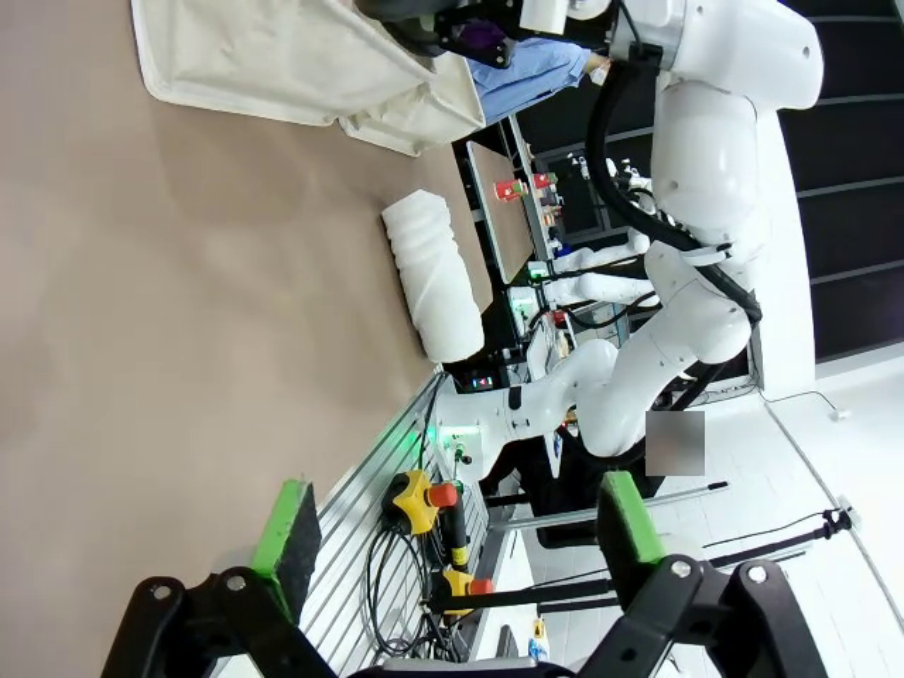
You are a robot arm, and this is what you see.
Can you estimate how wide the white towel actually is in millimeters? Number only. 80
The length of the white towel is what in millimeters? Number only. 209
